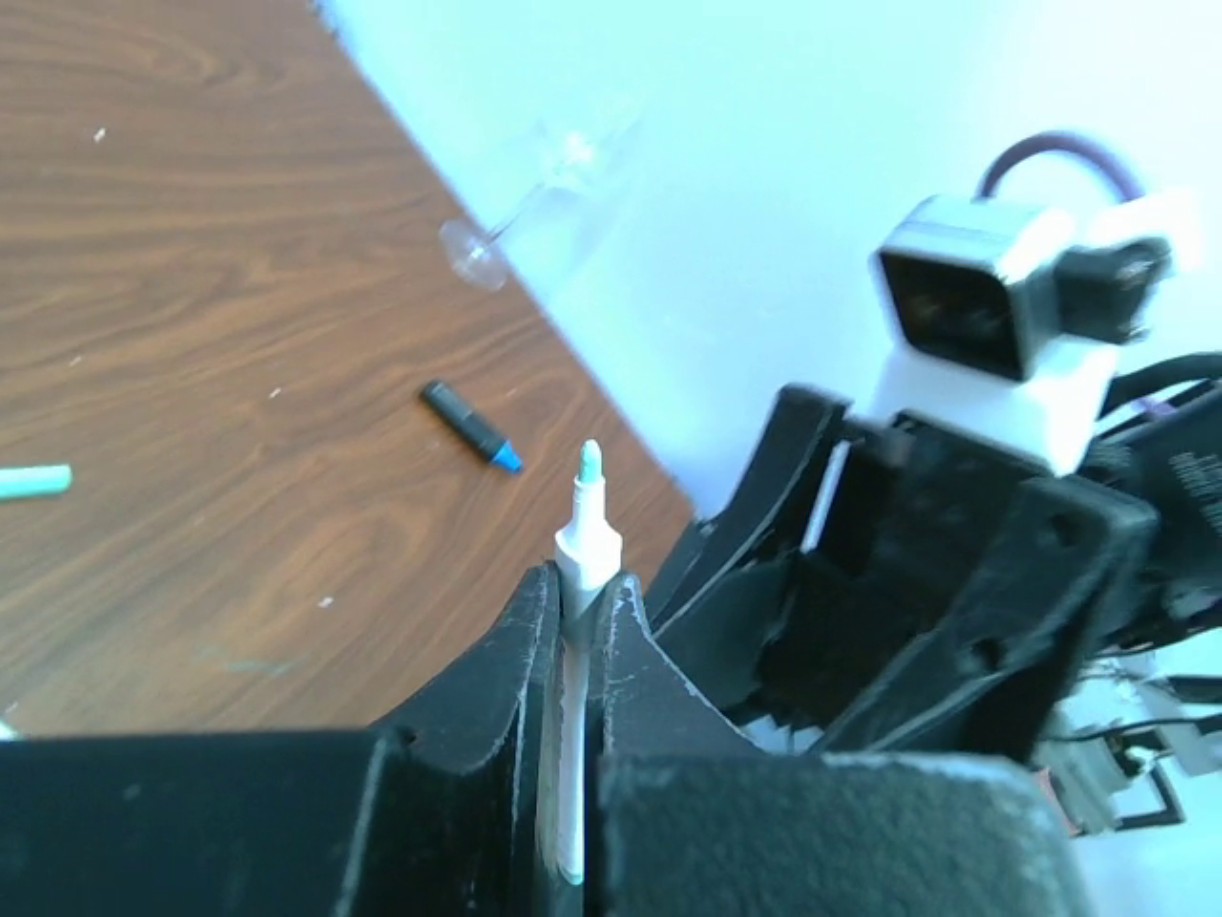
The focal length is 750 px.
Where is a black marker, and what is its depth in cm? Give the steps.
Position in the image: (472, 426)
Edge pixels: (428, 383), (516, 470)
Size in pixels = √((516 - 428)² + (470 - 383)²) = 124 px
Real size ≈ 9.5 cm
Depth = focal length × real size / size in pixels = 750 × 9.5 / 124 = 57.5 cm
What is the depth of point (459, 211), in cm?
75.5
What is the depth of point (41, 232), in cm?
39.5
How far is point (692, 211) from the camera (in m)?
0.76
